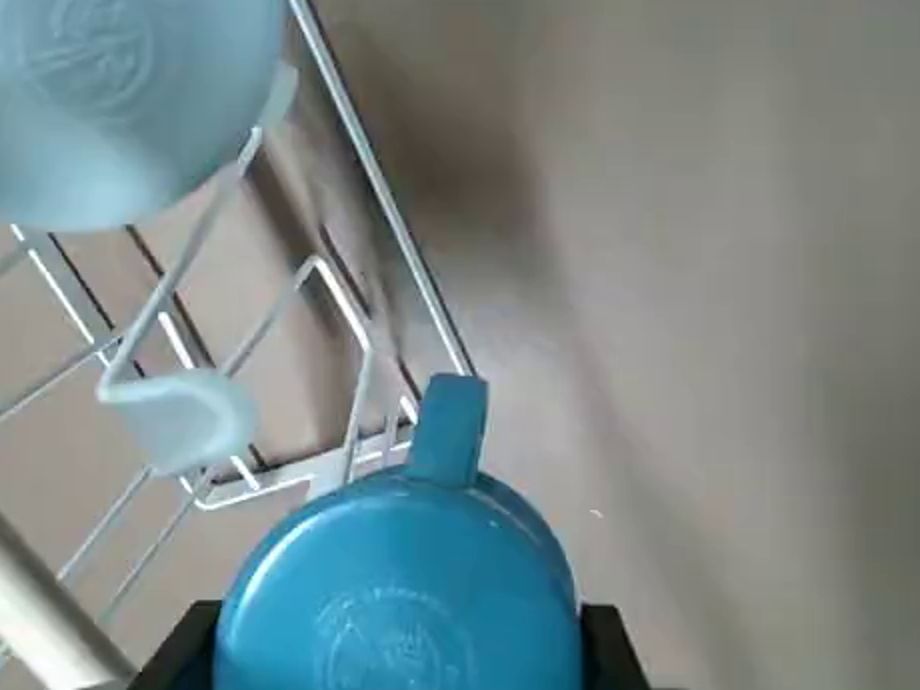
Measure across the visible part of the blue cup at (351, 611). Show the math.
Real size ≈ 5.9 cm
Opposite edges: (221, 611), (577, 611)
Size in pixels = 577 - 221 = 356 px
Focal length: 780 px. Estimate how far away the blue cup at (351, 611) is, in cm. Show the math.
Distance from the camera = focal length · real size / size in pixels = 780 · 5.9 / 356 = 12.9 cm
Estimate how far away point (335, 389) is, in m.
0.316
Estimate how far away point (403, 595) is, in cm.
12.3
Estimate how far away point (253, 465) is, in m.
0.336
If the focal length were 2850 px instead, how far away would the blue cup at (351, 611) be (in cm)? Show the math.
Distance from the camera = focal length · real size / size in pixels = 2850 · 5.9 / 356 = 47.2 cm
